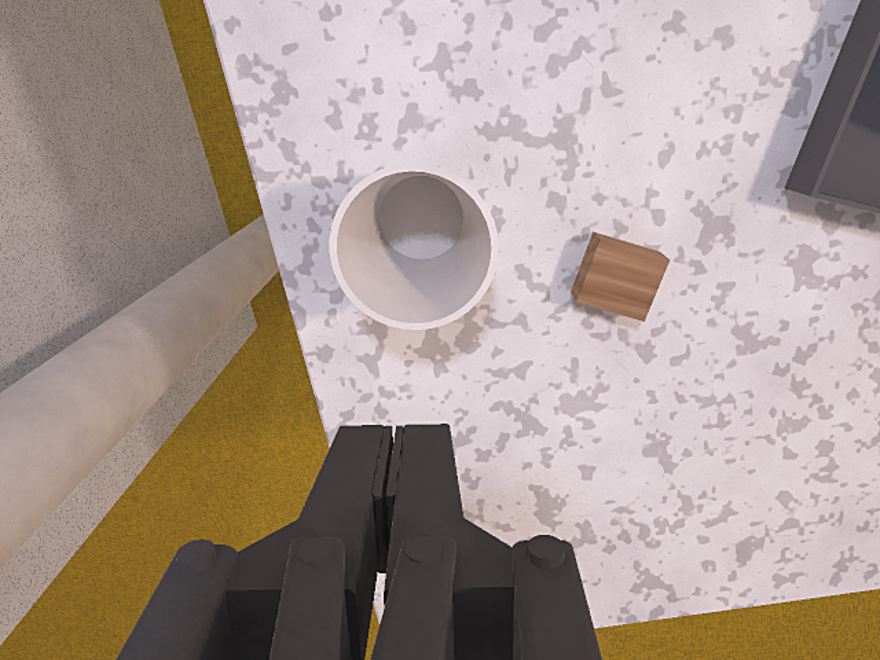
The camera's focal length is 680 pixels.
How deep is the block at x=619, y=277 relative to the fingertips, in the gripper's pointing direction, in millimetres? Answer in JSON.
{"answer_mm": 222}

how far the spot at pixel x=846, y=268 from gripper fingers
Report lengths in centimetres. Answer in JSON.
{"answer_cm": 32.5}

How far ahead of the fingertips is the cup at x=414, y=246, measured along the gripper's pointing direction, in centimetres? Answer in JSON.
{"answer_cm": 23.6}

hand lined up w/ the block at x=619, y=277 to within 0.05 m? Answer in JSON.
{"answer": false}

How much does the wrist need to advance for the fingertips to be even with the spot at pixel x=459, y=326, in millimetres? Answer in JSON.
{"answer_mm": 239}

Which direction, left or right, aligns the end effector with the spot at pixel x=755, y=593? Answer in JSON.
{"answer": "right"}

